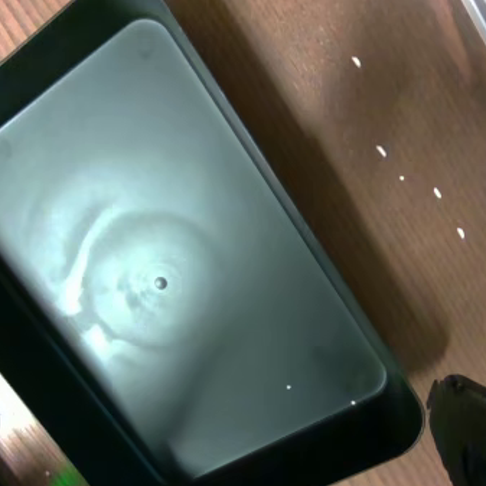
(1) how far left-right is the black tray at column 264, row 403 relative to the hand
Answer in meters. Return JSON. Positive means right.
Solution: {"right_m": 0.035}
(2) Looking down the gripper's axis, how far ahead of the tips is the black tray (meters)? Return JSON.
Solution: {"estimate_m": 0.141}
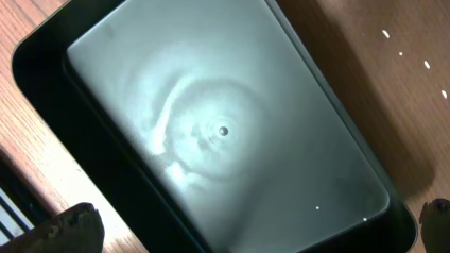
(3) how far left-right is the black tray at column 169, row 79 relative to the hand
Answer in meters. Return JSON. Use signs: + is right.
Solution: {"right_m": -0.069}
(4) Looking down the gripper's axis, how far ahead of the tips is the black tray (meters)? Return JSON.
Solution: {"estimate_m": 0.178}
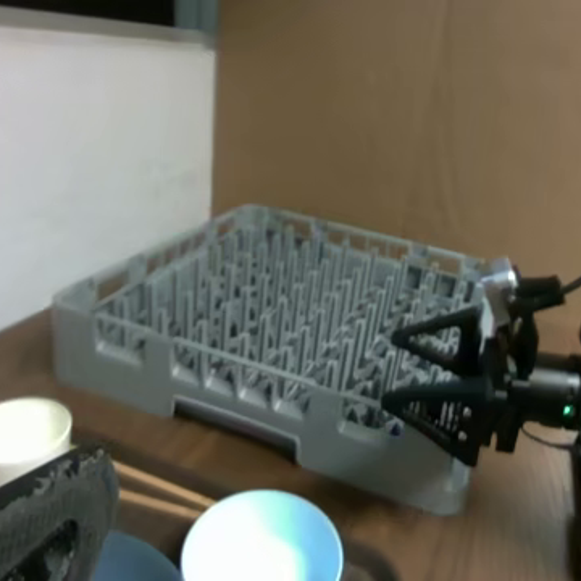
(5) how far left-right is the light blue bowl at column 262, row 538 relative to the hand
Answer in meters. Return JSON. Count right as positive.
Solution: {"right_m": -0.082}
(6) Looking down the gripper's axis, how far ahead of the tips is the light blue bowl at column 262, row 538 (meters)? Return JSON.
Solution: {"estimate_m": 0.240}
